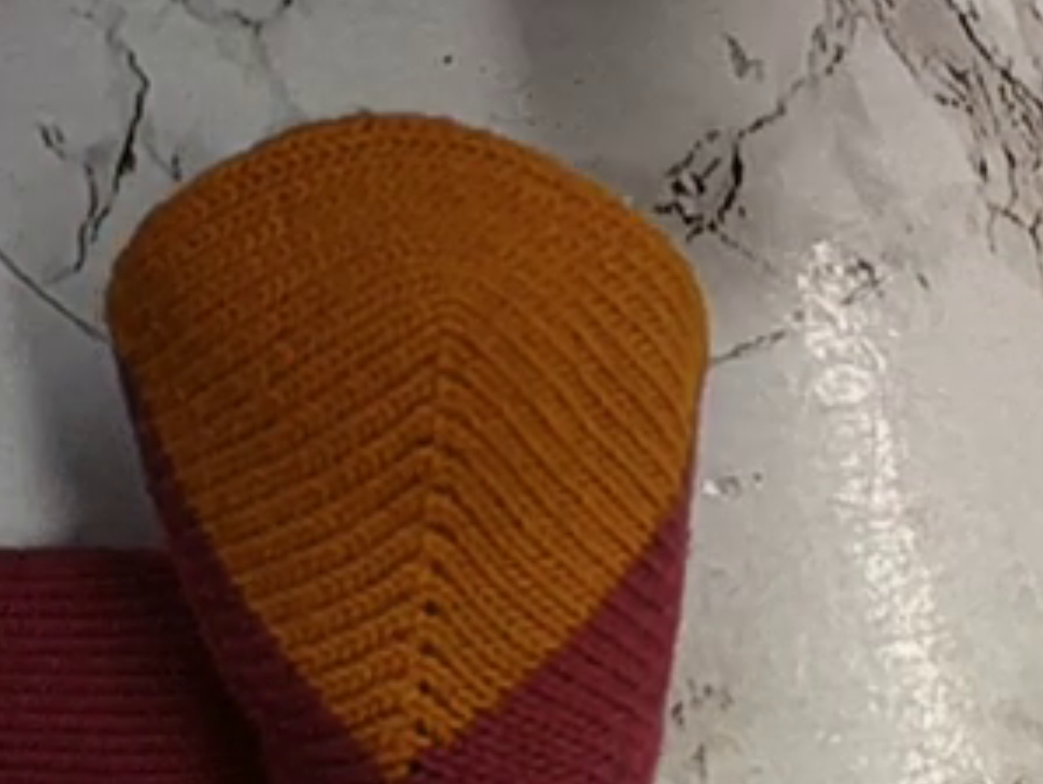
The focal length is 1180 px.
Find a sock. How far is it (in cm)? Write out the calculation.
Position in the image: (411, 355)
Endpoints: (208, 640), (683, 553)
Size in pixels = √((683 − 208)² + (640 − 553)²) = 483 px
Physical size ≈ 3.8 cm
Distance = focal length × physical size ÷ size in pixels = 1180 × 3.8 ÷ 483 = 9.3 cm
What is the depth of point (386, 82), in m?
0.140
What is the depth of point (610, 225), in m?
0.093
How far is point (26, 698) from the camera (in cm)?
10.3
